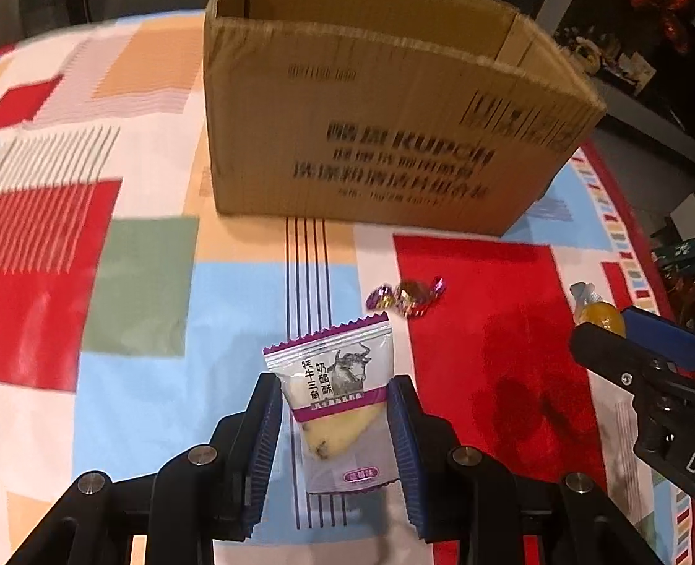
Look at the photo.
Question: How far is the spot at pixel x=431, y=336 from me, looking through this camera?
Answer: approximately 25.0 cm

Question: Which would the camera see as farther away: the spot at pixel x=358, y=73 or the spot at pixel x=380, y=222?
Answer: the spot at pixel x=380, y=222

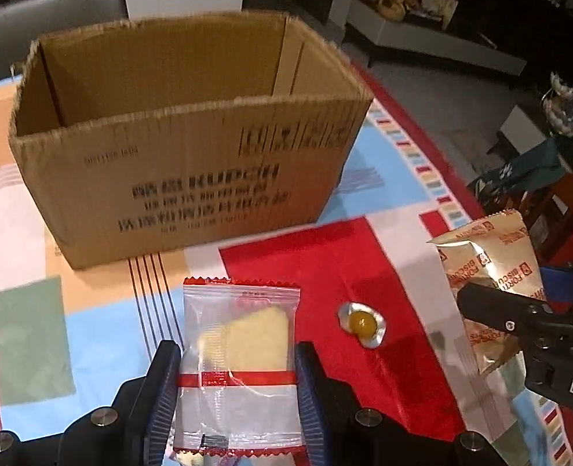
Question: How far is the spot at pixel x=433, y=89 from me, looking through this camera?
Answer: approximately 222.7 cm

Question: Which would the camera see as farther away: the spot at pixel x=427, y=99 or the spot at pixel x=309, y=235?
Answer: the spot at pixel x=427, y=99

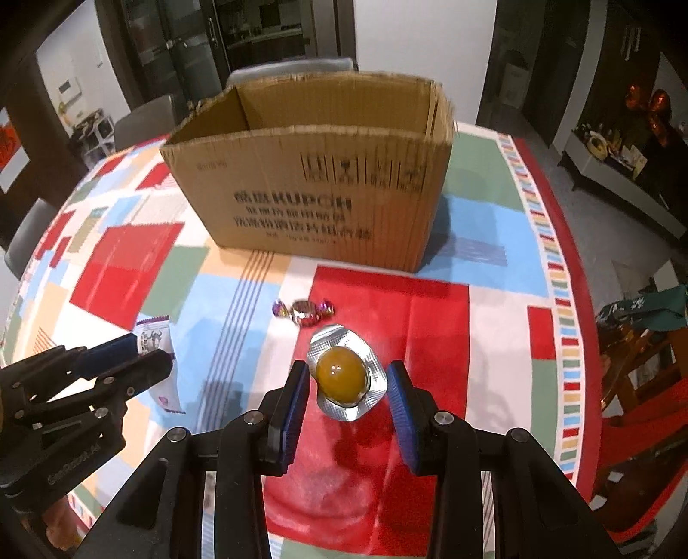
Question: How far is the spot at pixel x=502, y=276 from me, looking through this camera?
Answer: approximately 25.4 cm

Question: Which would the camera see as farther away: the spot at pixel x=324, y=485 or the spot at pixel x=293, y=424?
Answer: the spot at pixel x=324, y=485

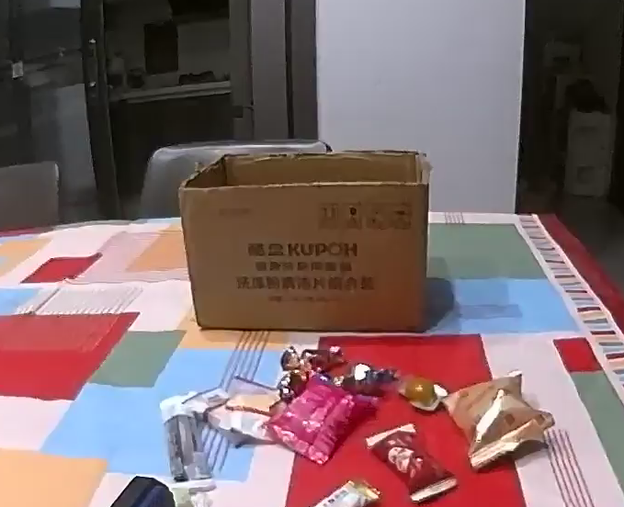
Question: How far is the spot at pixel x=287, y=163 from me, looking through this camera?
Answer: approximately 64.4 cm

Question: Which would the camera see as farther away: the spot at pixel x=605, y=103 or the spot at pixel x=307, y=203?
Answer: the spot at pixel x=605, y=103

